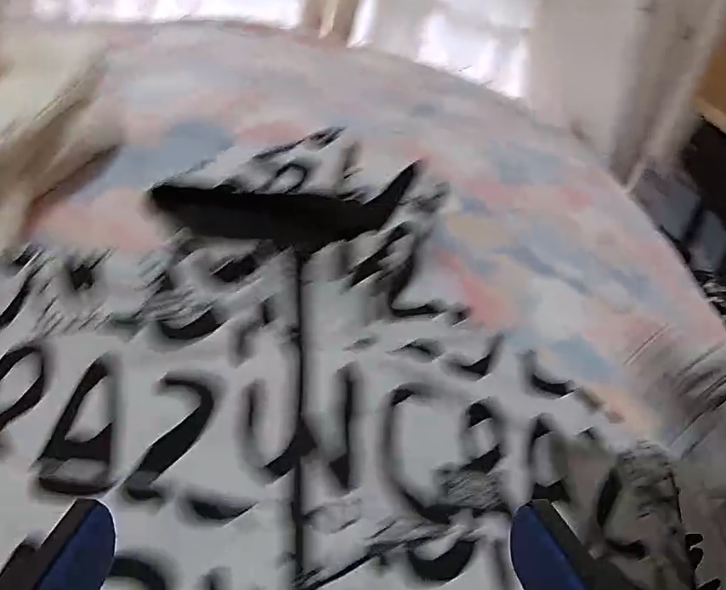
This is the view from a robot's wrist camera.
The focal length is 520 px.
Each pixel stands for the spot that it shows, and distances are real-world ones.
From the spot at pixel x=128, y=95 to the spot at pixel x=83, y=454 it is five hundred forty-five millimetres.
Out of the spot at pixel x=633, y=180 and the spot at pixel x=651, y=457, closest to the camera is the spot at pixel x=651, y=457.
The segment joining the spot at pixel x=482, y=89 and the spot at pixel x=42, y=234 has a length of nine hundred eighty-seven millimetres.
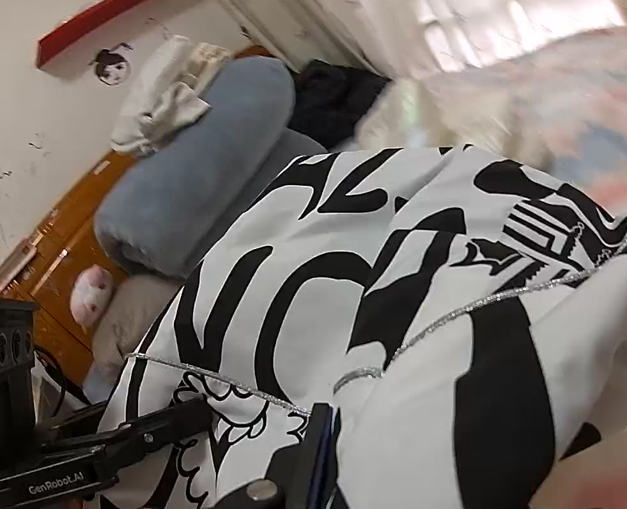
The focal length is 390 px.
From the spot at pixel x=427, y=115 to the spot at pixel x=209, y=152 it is five hundred sixty-four millimetres.
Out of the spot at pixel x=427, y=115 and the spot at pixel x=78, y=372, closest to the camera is the spot at pixel x=427, y=115.
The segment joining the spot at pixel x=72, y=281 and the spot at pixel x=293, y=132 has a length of eight hundred fifty-two millimetres.
